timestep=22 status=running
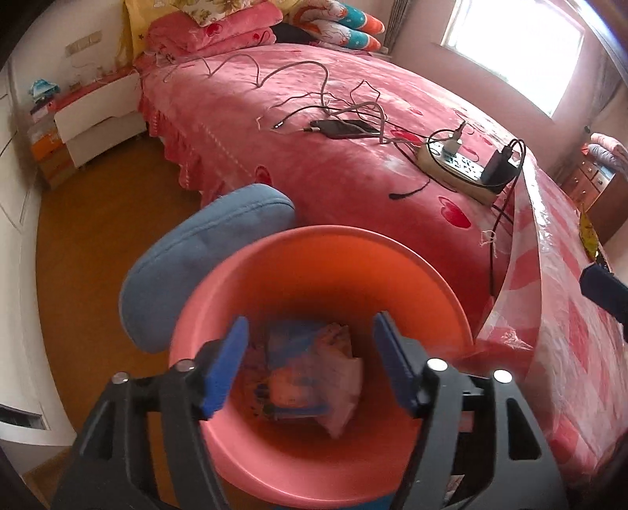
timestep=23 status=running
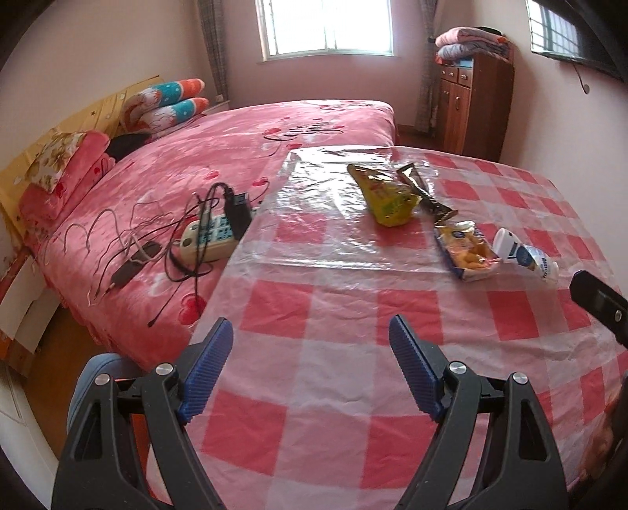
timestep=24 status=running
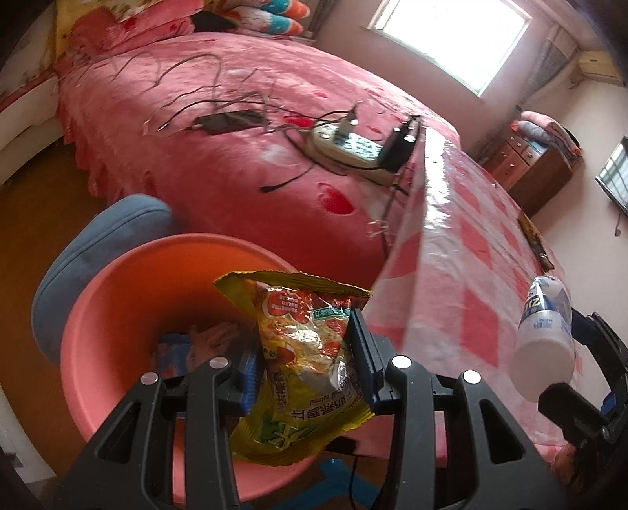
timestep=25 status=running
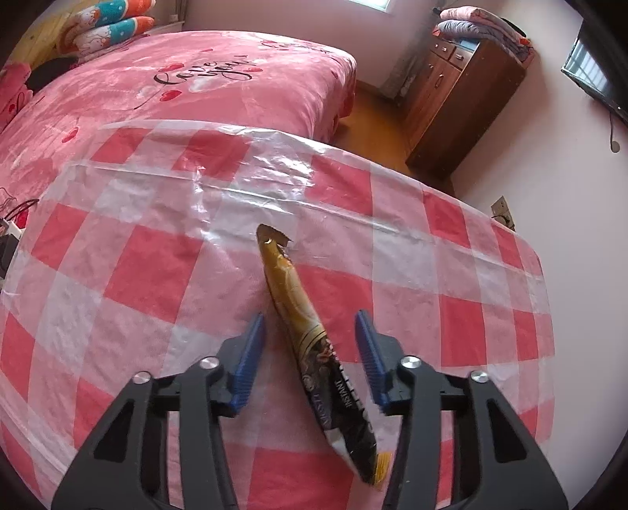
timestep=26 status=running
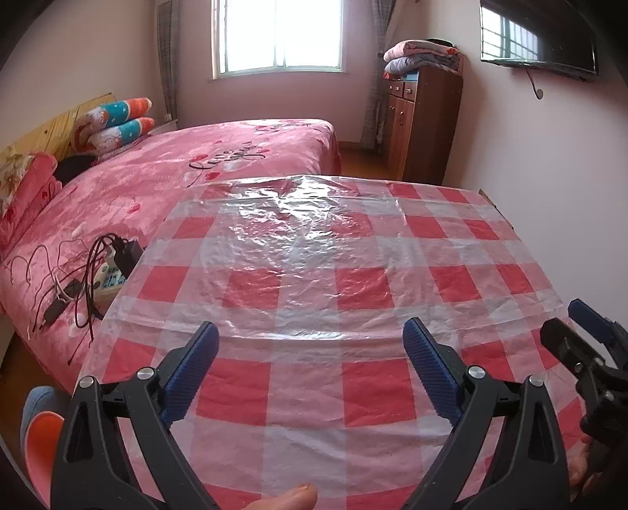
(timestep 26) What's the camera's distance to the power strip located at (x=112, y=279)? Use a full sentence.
The distance between the lens and the power strip located at (x=112, y=279) is 0.335 m.

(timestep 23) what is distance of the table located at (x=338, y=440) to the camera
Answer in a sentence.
The distance from the camera to the table located at (x=338, y=440) comes out to 0.123 m.

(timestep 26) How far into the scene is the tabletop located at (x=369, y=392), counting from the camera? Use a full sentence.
The distance from the camera to the tabletop located at (x=369, y=392) is 0.158 m.

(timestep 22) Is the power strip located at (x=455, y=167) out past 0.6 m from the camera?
No

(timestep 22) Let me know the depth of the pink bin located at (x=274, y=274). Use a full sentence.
From where the picture was taken, the pink bin located at (x=274, y=274) is about 0.193 m away.

